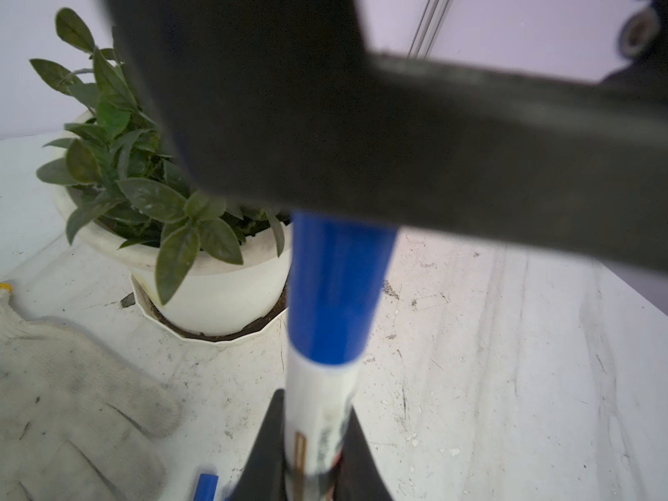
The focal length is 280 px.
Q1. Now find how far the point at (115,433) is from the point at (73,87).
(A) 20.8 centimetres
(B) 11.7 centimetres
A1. (A) 20.8 centimetres

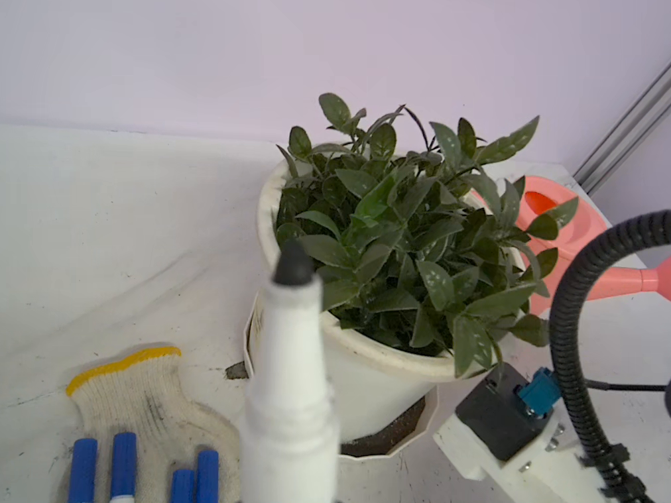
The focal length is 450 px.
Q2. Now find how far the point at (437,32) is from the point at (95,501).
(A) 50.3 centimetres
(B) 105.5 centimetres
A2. (A) 50.3 centimetres

